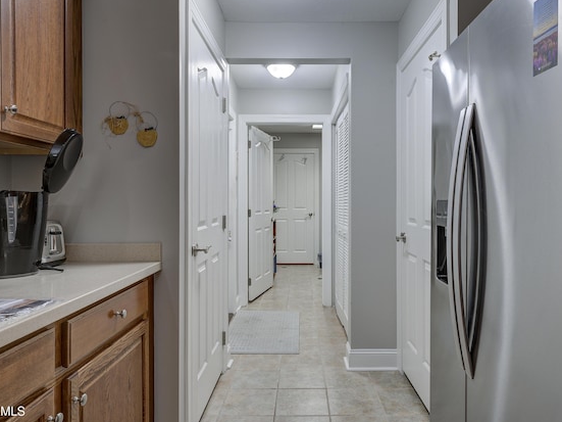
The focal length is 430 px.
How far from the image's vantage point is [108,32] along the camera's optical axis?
1.80 metres

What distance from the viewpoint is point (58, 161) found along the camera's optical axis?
1477 mm

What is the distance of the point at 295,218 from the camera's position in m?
8.09

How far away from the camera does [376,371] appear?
9.41ft

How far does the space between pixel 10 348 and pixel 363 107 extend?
8.19 ft

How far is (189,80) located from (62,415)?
1.38 metres

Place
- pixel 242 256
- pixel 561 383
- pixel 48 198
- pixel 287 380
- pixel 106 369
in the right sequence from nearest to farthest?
1. pixel 561 383
2. pixel 106 369
3. pixel 48 198
4. pixel 287 380
5. pixel 242 256

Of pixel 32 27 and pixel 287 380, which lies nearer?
pixel 32 27

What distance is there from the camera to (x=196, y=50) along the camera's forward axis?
2102 mm

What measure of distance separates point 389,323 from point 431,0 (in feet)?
6.50

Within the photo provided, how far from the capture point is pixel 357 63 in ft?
9.59

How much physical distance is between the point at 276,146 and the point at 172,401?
21.2 feet

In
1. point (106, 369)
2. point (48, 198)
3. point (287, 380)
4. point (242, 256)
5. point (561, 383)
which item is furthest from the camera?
point (242, 256)

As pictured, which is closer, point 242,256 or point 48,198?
point 48,198

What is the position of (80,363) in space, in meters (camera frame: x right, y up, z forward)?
(-0.55, -0.41, 1.19)

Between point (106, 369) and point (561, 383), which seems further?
point (106, 369)

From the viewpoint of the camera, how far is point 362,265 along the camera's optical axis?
9.55ft

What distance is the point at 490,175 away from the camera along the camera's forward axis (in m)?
1.06

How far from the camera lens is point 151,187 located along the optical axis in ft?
5.94

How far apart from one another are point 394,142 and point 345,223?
1.16 m

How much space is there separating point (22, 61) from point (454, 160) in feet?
4.54

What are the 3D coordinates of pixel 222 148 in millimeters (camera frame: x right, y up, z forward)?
(-376, 405, 2824)

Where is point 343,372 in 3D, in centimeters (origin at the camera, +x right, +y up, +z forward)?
(42, -108, 286)
